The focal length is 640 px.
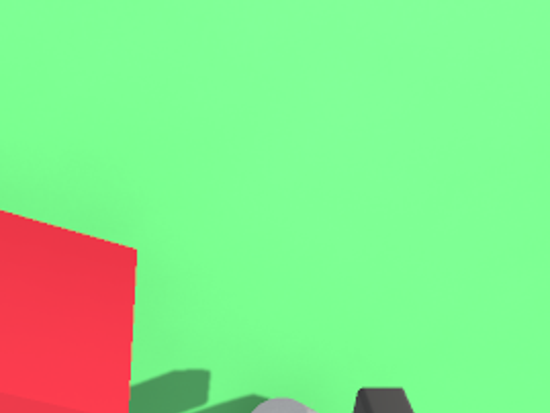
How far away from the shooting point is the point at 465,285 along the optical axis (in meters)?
0.15

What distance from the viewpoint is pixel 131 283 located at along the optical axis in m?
0.12

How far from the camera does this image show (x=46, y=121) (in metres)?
0.11

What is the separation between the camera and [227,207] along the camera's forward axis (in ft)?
0.42

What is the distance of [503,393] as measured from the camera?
0.540ft

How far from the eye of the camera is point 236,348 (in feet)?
0.48

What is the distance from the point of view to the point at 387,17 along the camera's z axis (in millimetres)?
114

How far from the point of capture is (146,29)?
108 mm

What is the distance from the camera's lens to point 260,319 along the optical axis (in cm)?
14.2
